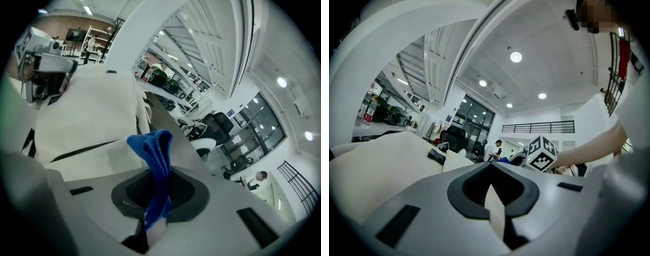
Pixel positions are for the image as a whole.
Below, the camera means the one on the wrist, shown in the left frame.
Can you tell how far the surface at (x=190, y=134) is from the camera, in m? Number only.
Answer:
1.017
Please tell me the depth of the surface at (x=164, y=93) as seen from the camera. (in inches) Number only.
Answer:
45.4
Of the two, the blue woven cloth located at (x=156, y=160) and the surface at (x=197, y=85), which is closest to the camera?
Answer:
blue woven cloth located at (x=156, y=160)
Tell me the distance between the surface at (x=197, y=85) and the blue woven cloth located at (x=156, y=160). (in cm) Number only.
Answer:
178.4
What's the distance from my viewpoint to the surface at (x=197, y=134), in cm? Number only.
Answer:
103.6
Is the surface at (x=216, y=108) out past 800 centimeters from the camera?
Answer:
No
